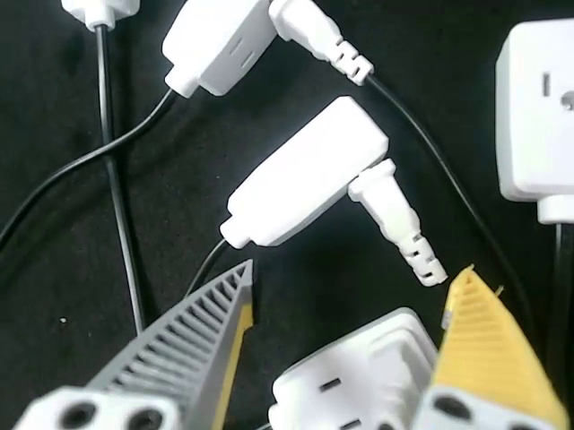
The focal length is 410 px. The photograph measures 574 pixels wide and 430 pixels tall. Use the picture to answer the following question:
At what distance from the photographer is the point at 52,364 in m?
0.163

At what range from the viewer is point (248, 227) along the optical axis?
12.0 cm

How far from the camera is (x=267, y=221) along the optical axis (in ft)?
0.389

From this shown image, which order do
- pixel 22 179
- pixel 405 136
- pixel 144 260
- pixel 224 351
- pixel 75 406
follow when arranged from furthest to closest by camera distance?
1. pixel 22 179
2. pixel 144 260
3. pixel 405 136
4. pixel 224 351
5. pixel 75 406

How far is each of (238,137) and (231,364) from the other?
8.3 centimetres

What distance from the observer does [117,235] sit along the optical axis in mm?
161

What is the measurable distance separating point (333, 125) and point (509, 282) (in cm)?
7.1

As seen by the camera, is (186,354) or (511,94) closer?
(186,354)

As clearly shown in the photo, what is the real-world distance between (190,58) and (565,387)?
0.151 meters

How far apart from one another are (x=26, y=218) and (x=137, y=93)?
7.2 cm

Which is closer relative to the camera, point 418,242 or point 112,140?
point 418,242

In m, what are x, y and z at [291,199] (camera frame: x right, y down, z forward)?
(0.004, -0.003, 0.117)

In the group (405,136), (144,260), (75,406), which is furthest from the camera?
(144,260)

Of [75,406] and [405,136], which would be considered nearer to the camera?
[75,406]

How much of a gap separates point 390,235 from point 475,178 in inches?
1.36

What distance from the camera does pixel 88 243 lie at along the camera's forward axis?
164 mm

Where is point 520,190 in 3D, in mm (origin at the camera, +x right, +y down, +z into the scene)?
(66, -5, 112)

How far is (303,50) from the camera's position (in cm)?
14.7

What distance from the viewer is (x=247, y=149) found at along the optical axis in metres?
0.149

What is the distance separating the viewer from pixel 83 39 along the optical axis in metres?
0.177

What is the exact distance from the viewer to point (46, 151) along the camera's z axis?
176 mm

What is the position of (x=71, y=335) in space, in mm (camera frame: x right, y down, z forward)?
(-82, 50, 162)
